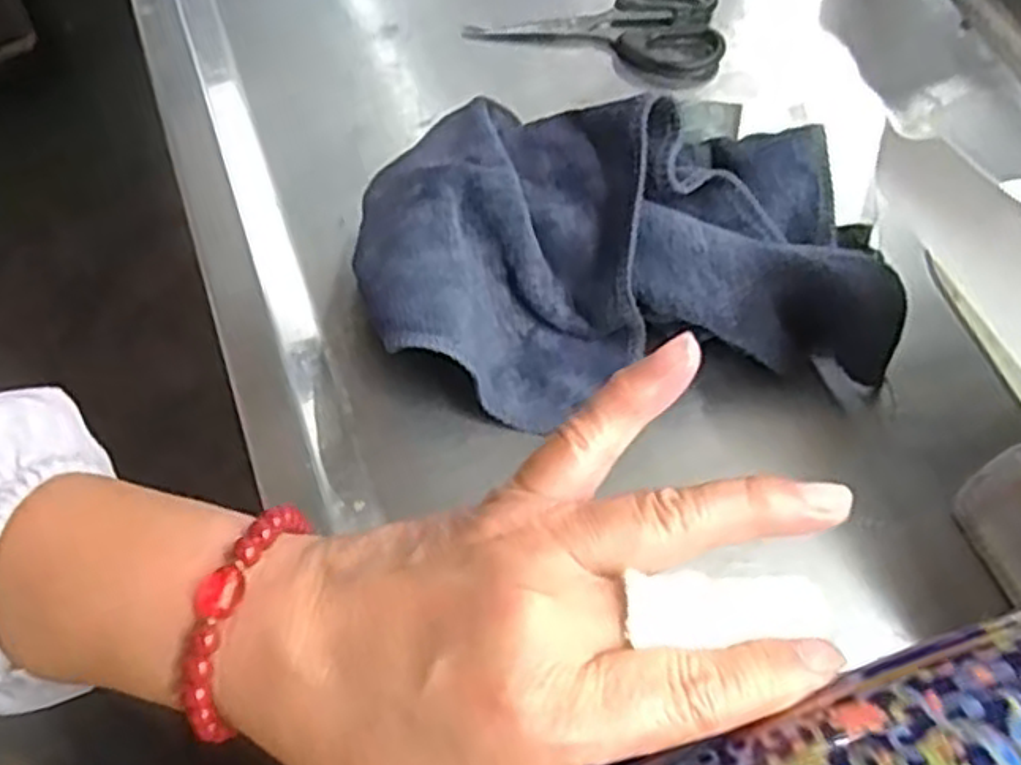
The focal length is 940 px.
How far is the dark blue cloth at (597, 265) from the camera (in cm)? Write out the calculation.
Opposite edges: (356, 286), (899, 275)
True size ≈ 23.2 cm
Apparent size = √((899 − 356)² + (286 − 275)²) = 543 px
Distance from the camera = focal length × true size / apparent size = 940 × 23.2 / 543 = 40.2 cm
